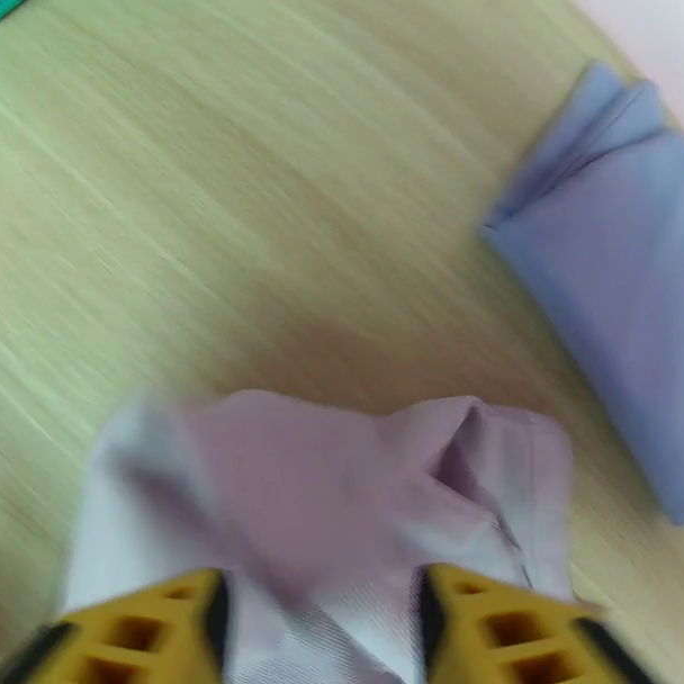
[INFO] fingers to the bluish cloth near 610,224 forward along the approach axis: 14 centimeters
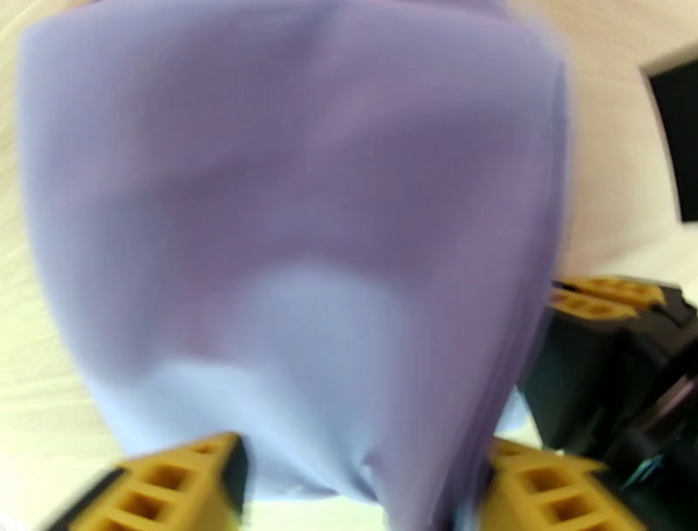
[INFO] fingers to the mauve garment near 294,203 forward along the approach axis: 7 centimeters
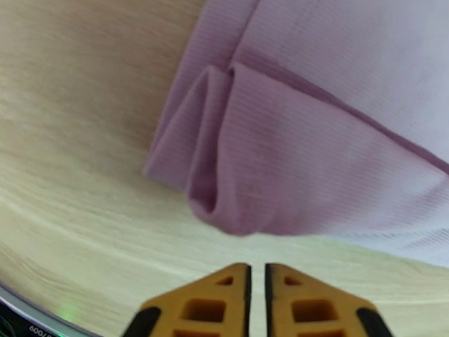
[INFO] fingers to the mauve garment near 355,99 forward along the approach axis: 4 centimeters
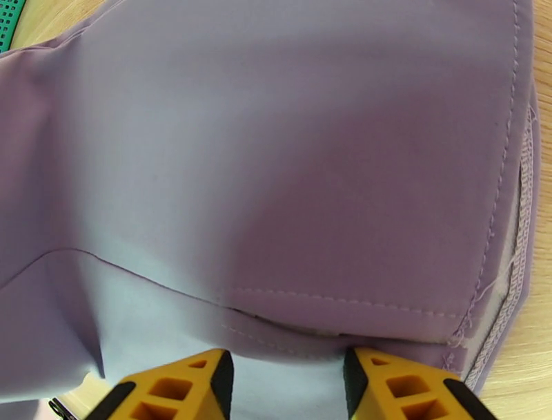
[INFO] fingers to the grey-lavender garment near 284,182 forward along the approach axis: 2 centimeters
